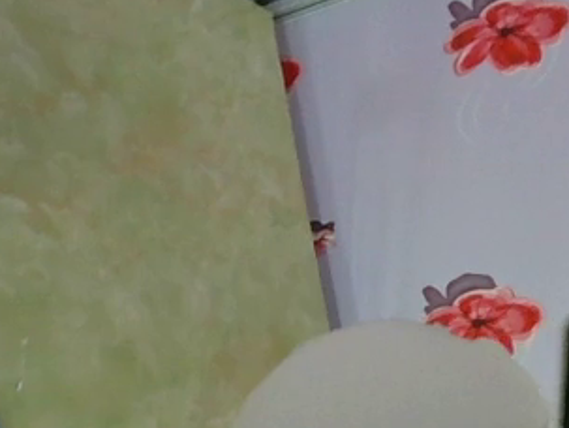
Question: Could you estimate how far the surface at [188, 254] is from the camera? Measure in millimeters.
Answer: about 539 millimeters

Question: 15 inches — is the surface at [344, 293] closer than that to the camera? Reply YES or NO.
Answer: NO

